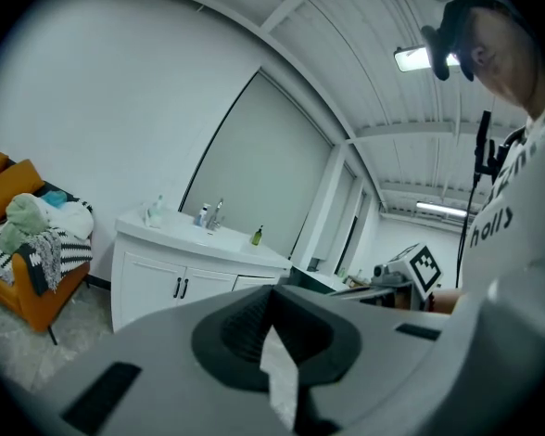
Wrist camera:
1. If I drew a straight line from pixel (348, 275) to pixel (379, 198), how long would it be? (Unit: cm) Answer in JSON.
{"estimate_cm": 209.9}
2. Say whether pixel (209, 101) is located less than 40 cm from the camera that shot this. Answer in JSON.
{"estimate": false}
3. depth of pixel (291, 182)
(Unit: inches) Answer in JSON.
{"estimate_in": 64.5}
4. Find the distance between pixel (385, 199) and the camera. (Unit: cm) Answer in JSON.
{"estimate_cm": 304.2}
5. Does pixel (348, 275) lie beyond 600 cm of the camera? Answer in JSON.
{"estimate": false}
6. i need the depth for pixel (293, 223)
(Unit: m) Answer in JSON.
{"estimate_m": 1.794}
